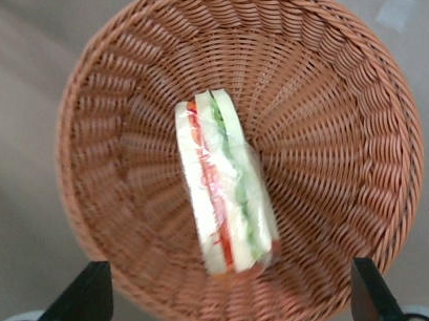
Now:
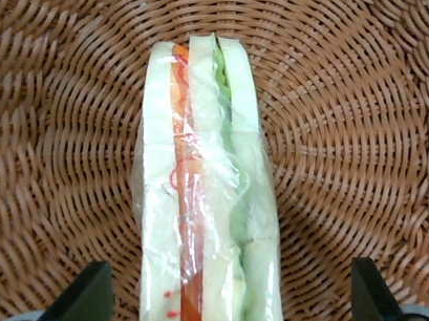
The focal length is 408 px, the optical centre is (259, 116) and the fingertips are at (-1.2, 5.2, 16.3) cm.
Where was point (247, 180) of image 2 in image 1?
[240, 172]
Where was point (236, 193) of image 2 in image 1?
[236, 180]
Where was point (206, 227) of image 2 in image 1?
[224, 199]
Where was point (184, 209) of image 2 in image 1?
[211, 193]
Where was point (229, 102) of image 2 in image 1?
[224, 130]
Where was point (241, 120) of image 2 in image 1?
[233, 139]
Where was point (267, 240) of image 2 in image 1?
[256, 199]
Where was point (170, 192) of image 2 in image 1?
[203, 187]
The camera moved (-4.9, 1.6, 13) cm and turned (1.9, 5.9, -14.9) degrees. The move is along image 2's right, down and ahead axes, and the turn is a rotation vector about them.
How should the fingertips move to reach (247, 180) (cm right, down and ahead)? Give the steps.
Match in image 1: (240, 172)
Lens distortion: small
Without the rotation = (240, 172) rotated by (-1.9, -5.9, 14.9) degrees = (182, 174)
Parallax in x = 182 - 247 = -65 px
Pixels from centre = 182 - 259 = -77 px
Depth = (focal length · move right - pixels from centre · move ahead) / parallax = (408 · (-4.9) - (-77) · 13) / (-65) = (-1999.2 - (-1001)) / (-65) = -998.2 / (-65) = 15.4 cm
Right of the camera = (x - centre x) · depth / focal length = (247 - 259) · 15.4 / 408 = -0.5 cm
Down from the camera = (y - centre y) · depth / focal length = (180 - 116) · 15.4 / 408 = 2.4 cm
From the fingertips = (right, down, depth) - fingertips = (-0.5, 2.4, 15.4) - (-1.2, 5.2, 16.3) = (0.7, -2.8, -0.9) cm
Between the fingers? no
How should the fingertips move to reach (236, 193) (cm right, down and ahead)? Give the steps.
Match in image 1: (236, 180)
Lens distortion: small
Without the rotation = (236, 180) rotated by (-1.9, -5.9, 14.9) degrees = (176, 181)
Parallax in x = 176 - 236 = -60 px
Pixels from centre = 176 - 259 = -83 px
Depth = (focal length · move right - pixels from centre · move ahead) / parallax = (408 · (-4.9) - (-83) · 13) / (-60) = (-1999.2 - (-1079)) / (-60) = -920.2 / (-60) = 15.3 cm
Right of the camera = (x - centre x) · depth / focal length = (236 - 259) · 15.3 / 408 = -0.9 cm
Down from the camera = (y - centre y) · depth / focal length = (193 - 116) · 15.3 / 408 = 2.9 cm
From the fingertips = (right, down, depth) - fingertips = (-0.9, 2.9, 15.3) - (-1.2, 5.2, 16.3) = (0.3, -2.3, -1.0) cm
Between the fingers? no
